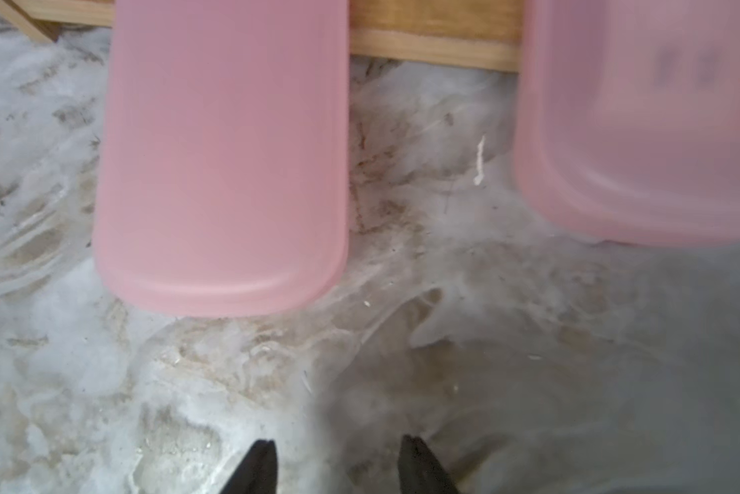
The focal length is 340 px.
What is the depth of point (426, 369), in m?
0.118
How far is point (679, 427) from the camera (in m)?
0.106
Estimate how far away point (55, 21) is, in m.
0.154
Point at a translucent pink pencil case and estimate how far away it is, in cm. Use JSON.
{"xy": [222, 210], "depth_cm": 9.2}
